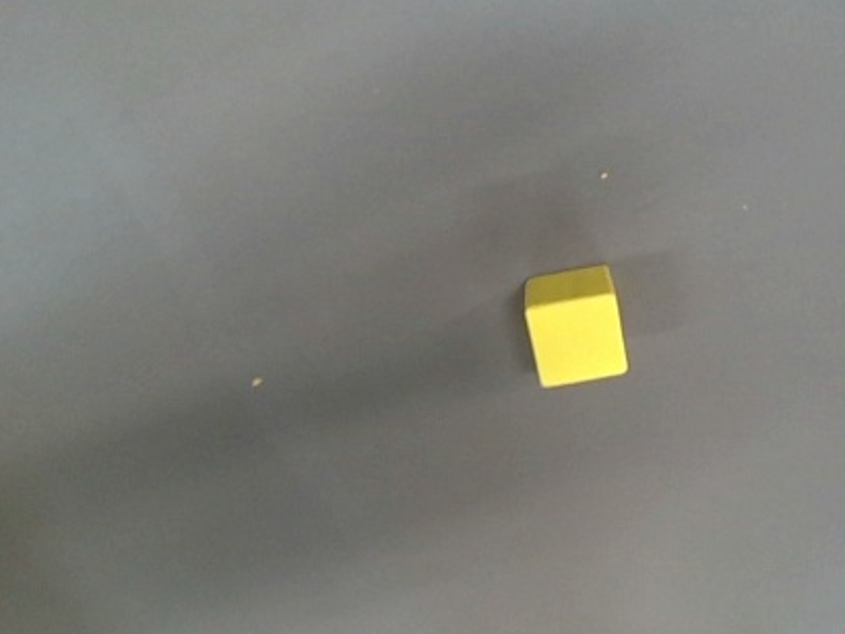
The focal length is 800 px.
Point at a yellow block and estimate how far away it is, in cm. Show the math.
Position in the image: (575, 323)
Edges: (565, 273), (585, 380)
Apparent span = sqrt((585 - 565)^2 + (380 - 273)^2) = 109 px
Actual span ≈ 6.3 cm
Depth = focal length * actual span / apparent span = 800 * 6.3 / 109 = 46.2 cm
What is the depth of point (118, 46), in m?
0.416
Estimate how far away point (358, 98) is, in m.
0.428
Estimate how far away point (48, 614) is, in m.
0.593
